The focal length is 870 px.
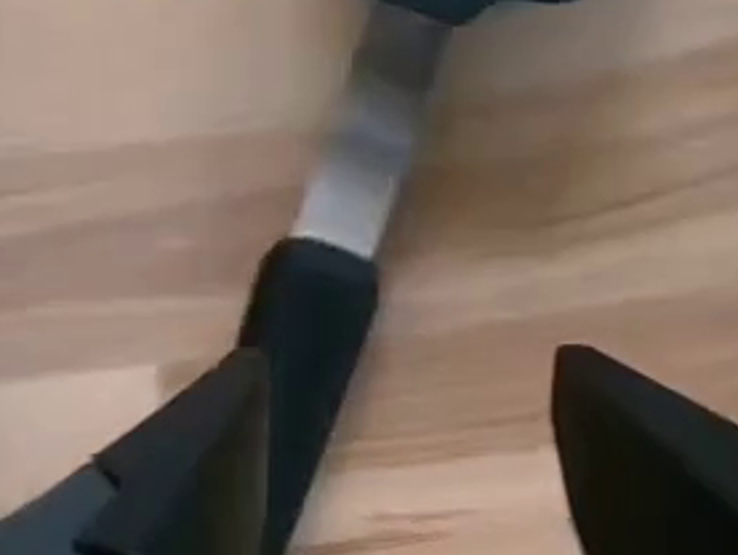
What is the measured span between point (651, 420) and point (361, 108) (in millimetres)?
110

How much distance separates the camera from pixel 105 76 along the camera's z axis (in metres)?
0.185

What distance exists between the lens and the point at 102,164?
190 millimetres

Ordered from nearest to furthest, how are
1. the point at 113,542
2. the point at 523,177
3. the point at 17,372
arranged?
the point at 113,542 → the point at 523,177 → the point at 17,372

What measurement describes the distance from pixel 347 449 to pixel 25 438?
0.079 meters

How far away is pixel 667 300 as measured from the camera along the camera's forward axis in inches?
7.30

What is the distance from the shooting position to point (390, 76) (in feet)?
0.579

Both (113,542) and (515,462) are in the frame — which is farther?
(515,462)

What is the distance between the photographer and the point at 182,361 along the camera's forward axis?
0.654 feet

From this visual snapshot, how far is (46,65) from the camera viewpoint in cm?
18.5

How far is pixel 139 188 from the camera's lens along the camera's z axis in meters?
0.190

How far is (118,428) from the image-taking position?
0.205 m

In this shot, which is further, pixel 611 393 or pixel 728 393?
pixel 728 393

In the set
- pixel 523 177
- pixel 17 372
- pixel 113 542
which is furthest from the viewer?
pixel 17 372

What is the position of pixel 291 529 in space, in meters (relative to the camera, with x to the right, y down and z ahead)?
(-0.017, 0.056, 0.196)

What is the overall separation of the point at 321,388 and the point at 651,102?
0.090 m

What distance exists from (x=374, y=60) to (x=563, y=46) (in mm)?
39

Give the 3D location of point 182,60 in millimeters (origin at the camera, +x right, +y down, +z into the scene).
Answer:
(-40, -47, 182)

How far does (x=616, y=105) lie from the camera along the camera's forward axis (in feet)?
0.580

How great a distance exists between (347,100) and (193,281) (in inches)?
2.13

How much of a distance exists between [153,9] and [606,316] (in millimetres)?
117

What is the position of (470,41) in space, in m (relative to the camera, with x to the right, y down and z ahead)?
(0.021, -0.049, 0.176)

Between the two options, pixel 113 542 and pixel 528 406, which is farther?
pixel 528 406
